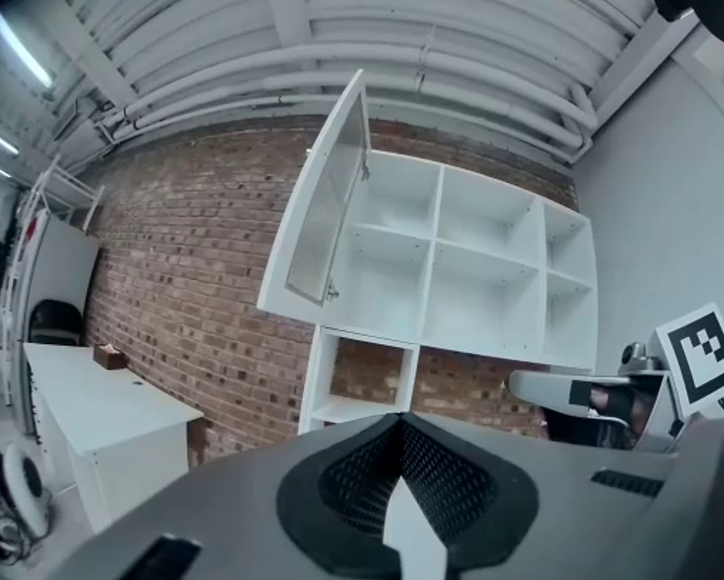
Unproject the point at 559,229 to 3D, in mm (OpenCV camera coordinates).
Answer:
(886, -307, 739)

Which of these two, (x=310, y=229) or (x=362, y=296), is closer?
(x=310, y=229)

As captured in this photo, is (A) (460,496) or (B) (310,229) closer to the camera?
(A) (460,496)

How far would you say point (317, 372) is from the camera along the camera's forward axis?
57.3 cm

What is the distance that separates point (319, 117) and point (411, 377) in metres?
1.580

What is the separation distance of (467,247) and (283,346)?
818 millimetres

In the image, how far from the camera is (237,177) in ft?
3.755

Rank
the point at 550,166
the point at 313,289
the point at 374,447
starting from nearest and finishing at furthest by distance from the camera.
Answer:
1. the point at 374,447
2. the point at 313,289
3. the point at 550,166

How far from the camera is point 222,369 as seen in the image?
896 mm

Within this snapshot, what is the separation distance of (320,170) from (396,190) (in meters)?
0.553

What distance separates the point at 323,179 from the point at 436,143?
3.484ft

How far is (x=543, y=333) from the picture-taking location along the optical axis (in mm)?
537

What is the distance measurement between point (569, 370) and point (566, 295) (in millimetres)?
333

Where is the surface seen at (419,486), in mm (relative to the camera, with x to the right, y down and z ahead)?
(24, 92, 75)

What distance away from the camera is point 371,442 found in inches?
3.05

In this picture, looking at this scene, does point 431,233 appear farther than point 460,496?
Yes

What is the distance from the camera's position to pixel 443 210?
909 millimetres

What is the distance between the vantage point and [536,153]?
1093 millimetres

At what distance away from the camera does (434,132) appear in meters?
1.143

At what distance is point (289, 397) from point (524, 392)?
0.926 meters

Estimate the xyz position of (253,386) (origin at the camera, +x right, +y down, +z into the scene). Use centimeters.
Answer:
(-49.4, 41.6, 86.8)

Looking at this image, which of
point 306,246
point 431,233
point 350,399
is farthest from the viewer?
point 350,399

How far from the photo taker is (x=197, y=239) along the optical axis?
1069mm
